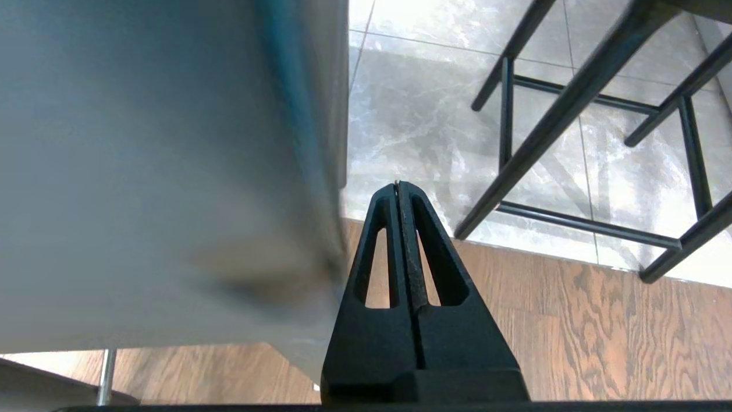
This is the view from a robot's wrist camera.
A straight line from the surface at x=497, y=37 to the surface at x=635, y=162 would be 53.0 cm long.
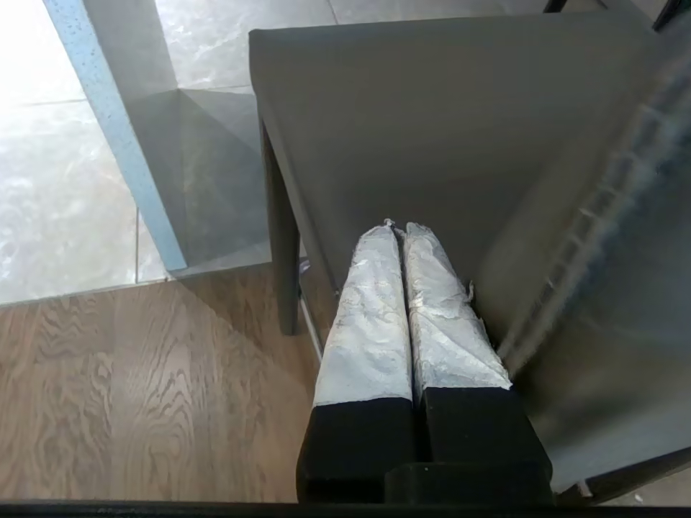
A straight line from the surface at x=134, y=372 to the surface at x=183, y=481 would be 21.3 cm long.
